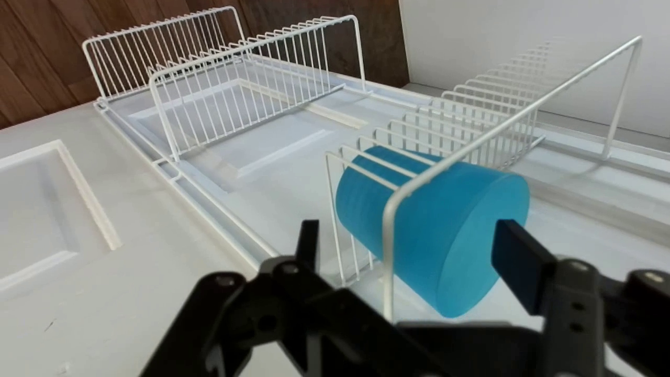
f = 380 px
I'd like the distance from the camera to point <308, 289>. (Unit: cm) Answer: approx. 10.7 centimeters
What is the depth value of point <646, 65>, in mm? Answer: approx. 788 millimeters
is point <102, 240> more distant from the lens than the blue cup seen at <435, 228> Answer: yep
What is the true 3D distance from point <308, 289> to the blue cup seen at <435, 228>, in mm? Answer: approx. 80 millimeters
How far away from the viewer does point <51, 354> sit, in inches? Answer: approx. 10.4 inches
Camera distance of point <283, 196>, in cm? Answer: approx. 39.0 centimeters
